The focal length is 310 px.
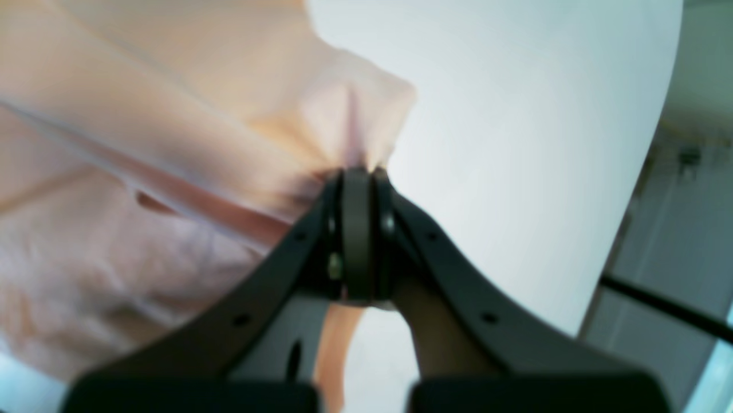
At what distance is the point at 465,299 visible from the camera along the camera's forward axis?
6.2 cm

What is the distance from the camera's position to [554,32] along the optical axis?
0.26m

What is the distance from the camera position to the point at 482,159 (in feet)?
0.86

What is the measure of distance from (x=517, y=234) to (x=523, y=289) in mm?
54

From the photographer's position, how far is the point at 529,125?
0.27 metres

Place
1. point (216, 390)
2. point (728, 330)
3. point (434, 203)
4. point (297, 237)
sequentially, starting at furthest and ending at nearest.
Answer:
point (728, 330)
point (434, 203)
point (297, 237)
point (216, 390)

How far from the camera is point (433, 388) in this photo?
37 millimetres

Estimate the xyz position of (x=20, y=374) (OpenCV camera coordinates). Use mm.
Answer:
(-228, 110, 200)

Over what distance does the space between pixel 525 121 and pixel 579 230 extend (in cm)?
12.5

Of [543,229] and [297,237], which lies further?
[543,229]

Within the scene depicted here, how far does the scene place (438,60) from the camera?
240mm

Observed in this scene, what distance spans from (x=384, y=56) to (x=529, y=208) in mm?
182

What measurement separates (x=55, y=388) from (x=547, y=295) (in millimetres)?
400

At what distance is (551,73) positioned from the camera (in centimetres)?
26.9

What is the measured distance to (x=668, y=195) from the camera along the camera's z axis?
1.31m

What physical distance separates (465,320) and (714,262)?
5.441 ft

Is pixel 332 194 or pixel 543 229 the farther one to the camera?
pixel 543 229

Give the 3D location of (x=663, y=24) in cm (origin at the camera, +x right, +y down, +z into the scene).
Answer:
(29.7, -18.2, 30.8)

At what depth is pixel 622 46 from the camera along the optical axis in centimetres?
29.1

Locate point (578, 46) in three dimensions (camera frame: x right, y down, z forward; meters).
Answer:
(0.185, -0.141, 0.274)

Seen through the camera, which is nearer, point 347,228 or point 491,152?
point 347,228

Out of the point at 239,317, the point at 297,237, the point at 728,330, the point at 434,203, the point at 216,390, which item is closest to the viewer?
the point at 216,390

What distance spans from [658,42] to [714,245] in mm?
1327
